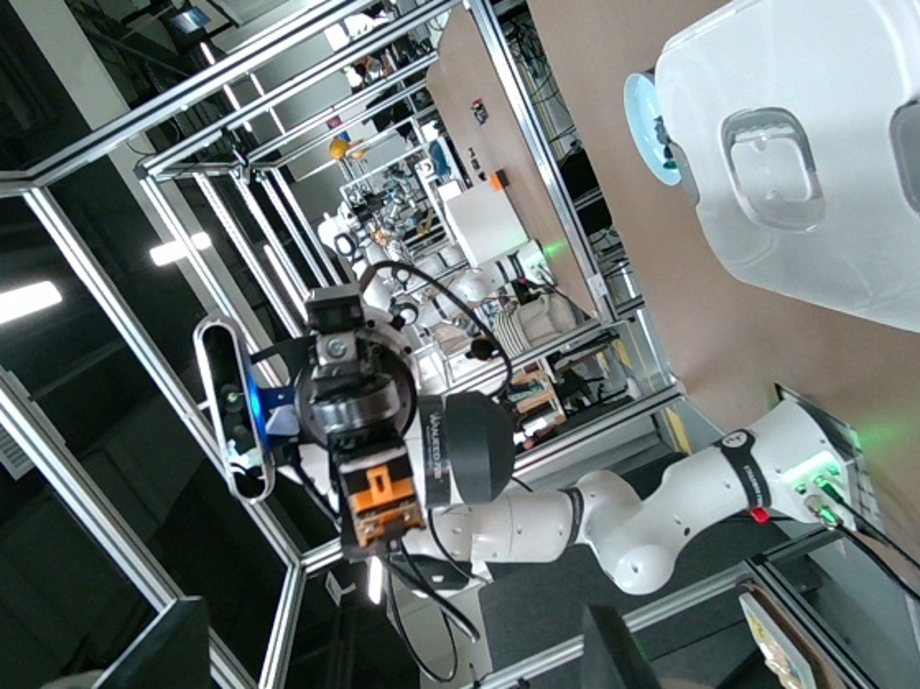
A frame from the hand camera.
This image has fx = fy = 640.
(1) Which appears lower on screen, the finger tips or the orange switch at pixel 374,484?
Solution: the finger tips
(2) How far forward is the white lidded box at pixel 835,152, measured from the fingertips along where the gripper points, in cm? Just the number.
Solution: 26.5
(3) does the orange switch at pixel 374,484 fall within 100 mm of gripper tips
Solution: no
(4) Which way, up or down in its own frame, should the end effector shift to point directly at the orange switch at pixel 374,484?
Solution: down
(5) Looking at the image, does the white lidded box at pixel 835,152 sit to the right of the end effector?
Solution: yes
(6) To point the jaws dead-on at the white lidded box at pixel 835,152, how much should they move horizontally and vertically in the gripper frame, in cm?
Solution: 26.7 right and 18.2 up
